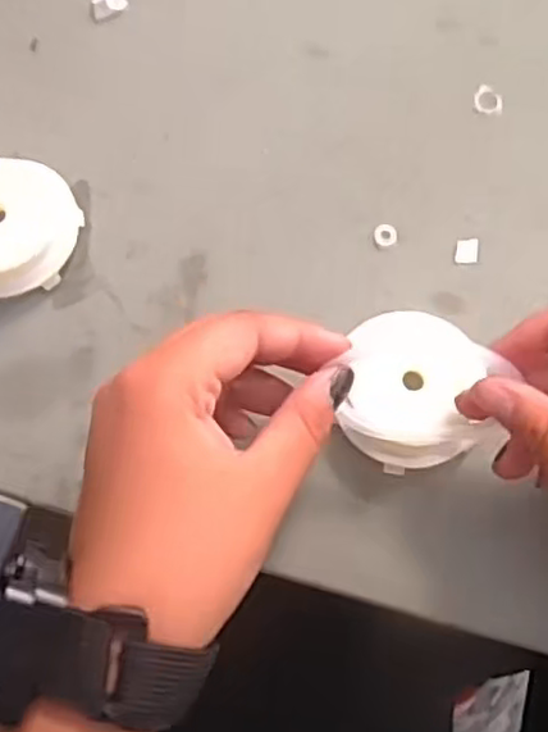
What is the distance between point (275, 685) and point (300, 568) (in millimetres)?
177

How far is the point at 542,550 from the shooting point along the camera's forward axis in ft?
0.98

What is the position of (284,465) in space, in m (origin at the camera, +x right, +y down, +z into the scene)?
(0.003, 0.030, 0.249)

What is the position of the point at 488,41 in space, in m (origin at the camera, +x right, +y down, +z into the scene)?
(0.097, -0.146, 0.354)

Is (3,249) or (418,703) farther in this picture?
(418,703)

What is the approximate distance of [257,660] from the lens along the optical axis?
452 millimetres

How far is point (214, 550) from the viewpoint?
0.23 m

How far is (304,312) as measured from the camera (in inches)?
13.01

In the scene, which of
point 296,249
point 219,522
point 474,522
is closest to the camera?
point 219,522

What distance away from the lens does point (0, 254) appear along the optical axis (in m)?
0.32

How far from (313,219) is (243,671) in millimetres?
250

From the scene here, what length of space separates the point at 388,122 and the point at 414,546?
176mm

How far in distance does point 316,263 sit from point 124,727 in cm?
18.6

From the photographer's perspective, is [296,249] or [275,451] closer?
[275,451]

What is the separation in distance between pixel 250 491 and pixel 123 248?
0.14 m

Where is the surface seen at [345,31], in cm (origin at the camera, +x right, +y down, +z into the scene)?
(3.2, -15.1, 35.6)

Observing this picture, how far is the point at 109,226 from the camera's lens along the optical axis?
338 millimetres

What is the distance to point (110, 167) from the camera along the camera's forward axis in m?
0.35

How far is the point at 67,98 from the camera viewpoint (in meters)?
0.35

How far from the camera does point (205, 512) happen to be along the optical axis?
0.23 m

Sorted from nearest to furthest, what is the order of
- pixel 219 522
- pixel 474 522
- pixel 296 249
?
pixel 219 522
pixel 474 522
pixel 296 249

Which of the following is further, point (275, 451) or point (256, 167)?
point (256, 167)
